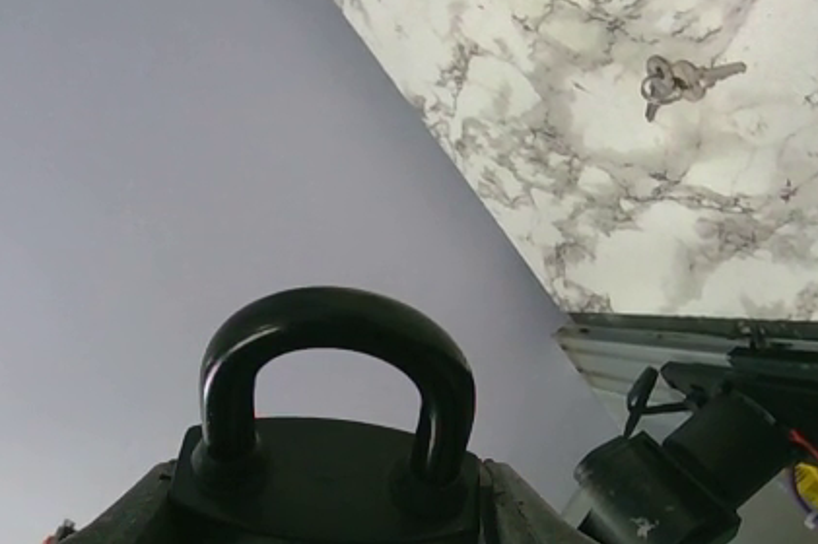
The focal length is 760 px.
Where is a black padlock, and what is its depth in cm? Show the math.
Position in the image: (327, 529)
Endpoints: (183, 449), (477, 503)
Size in pixels = √((477 − 183)² + (503 − 449)²) = 299 px
True size ≈ 5.2 cm
Distance from the camera = focal length × true size ÷ size in pixels = 760 × 5.2 ÷ 299 = 13.2 cm
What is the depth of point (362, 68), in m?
0.71
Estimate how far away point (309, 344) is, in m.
0.10
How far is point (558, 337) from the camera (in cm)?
76.8
